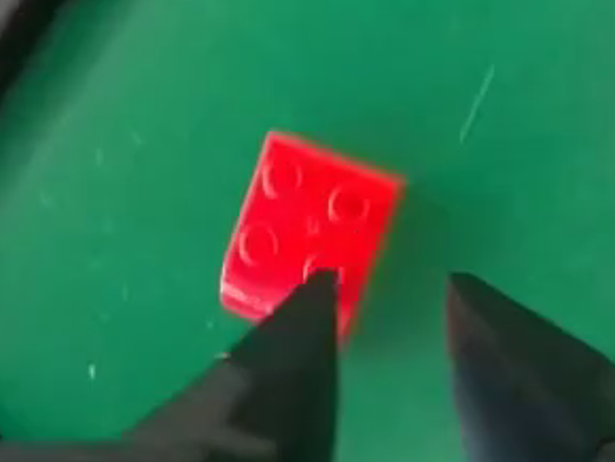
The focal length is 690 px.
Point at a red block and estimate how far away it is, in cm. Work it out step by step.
Pixel: (321, 198)
Edge pixels: (239, 215), (372, 265)
Apparent size = sqrt((372 - 239)^2 + (265 - 215)^2) = 142 px
Physical size ≈ 3.4 cm
Distance = focal length * physical size / apparent size = 690 * 3.4 / 142 = 16.5 cm
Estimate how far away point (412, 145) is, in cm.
17.6
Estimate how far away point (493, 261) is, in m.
0.172
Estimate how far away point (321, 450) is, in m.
0.084
